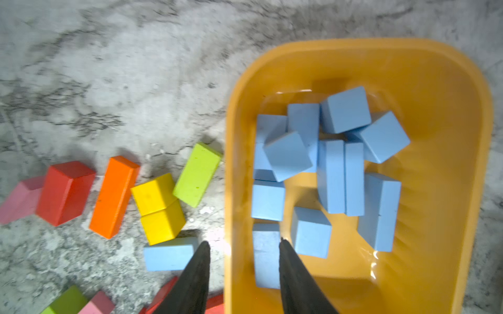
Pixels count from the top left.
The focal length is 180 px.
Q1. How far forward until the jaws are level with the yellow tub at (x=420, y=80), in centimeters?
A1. 7.7 cm

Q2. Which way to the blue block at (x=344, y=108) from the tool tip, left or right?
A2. right

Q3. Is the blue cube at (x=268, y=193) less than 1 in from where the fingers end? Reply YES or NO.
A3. NO

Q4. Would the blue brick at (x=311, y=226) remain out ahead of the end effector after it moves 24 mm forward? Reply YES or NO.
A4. YES

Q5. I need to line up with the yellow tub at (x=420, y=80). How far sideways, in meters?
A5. 0.129 m right

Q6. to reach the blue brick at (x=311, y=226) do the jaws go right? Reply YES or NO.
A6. YES

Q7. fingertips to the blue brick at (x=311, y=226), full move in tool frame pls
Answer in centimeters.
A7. 6.0 cm right / 4.0 cm down / 5.3 cm forward

